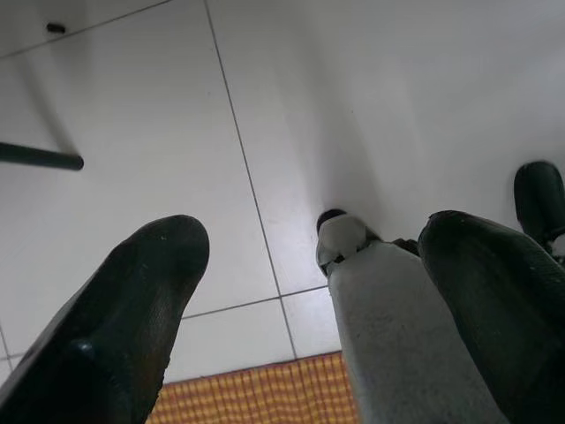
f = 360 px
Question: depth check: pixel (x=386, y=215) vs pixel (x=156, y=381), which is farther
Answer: pixel (x=386, y=215)

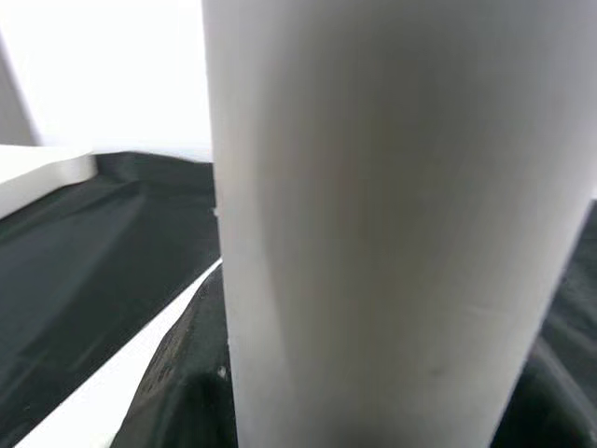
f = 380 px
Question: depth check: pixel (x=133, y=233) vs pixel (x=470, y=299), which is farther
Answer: pixel (x=133, y=233)

